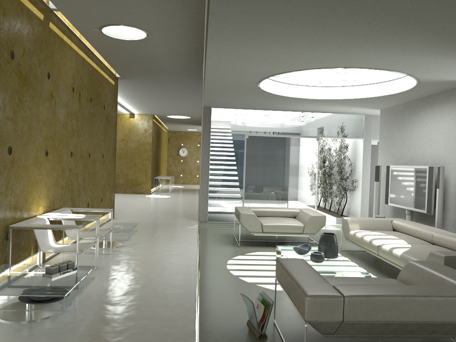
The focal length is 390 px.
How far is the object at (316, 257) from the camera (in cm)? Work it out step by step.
Edges: (310, 257), (324, 257)
Physical size ≈ 18.1 cm
Size in pixels = 324 - 310 = 14 px
Depth = focal length · physical size / size in pixels = 390 · 18.1 / 14 = 504.2 cm
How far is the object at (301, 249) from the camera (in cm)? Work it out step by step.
Edges: (295, 251), (311, 246)
Physical size ≈ 22.9 cm
Size in pixels = √((311 - 295)² + (251 - 246)²) = 17 px
Depth = focal length · physical size / size in pixels = 390 · 22.9 / 17 = 525.4 cm
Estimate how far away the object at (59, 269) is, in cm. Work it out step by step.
Edges: (42, 275), (76, 267)
Physical size ≈ 32.9 cm
Size in pixels = √((76 - 42)² + (275 - 267)²) = 35 px
Depth = focal length · physical size / size in pixels = 390 · 32.9 / 35 = 366.6 cm
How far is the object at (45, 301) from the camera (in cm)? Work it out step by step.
Edges: (18, 297), (63, 298)
Physical size ≈ 38.7 cm
Size in pixels = √((63 - 18)² + (298 - 297)²) = 45 px
Depth = focal length · physical size / size in pixels = 390 · 38.7 / 45 = 335.4 cm
